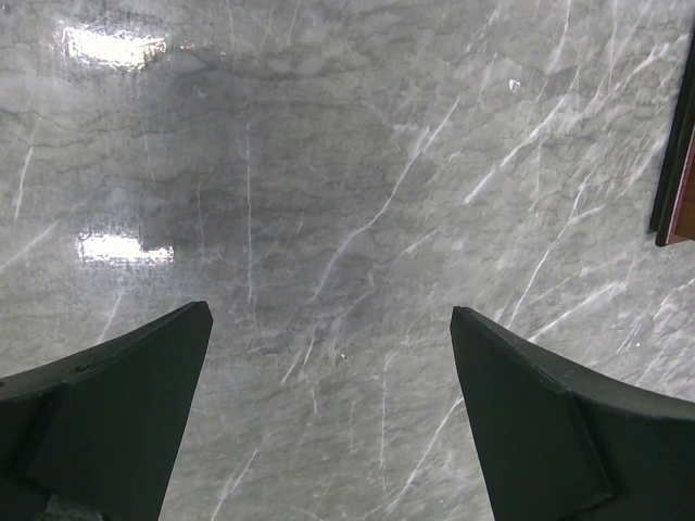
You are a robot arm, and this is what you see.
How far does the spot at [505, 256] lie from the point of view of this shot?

26.9 centimeters.

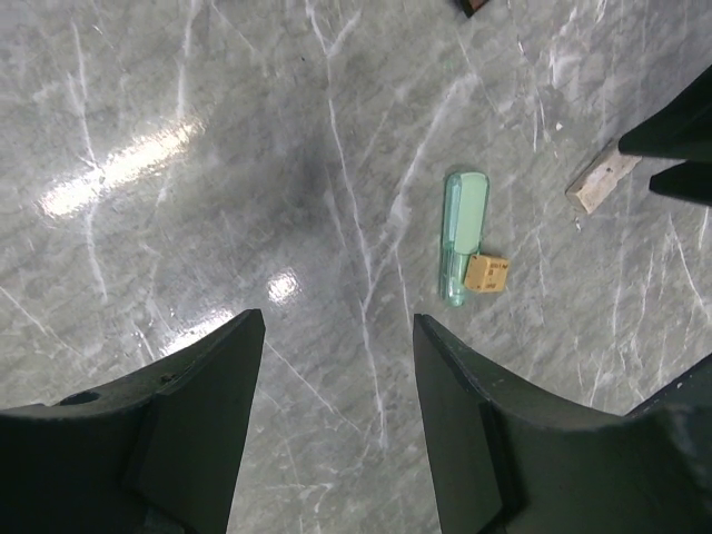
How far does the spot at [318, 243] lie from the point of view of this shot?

25.6 centimeters.

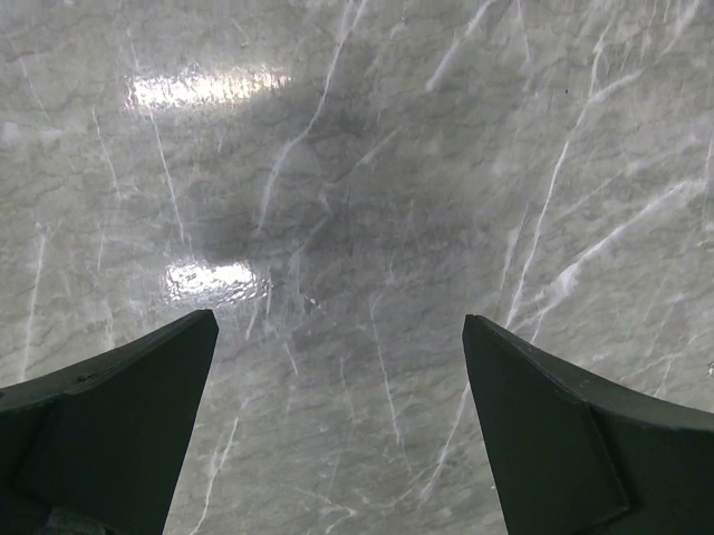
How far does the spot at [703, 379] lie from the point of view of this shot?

28.6 centimeters.

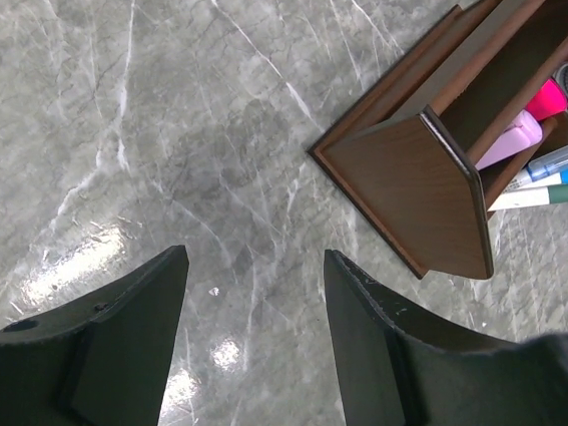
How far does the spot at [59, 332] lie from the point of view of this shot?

6.7 centimeters.

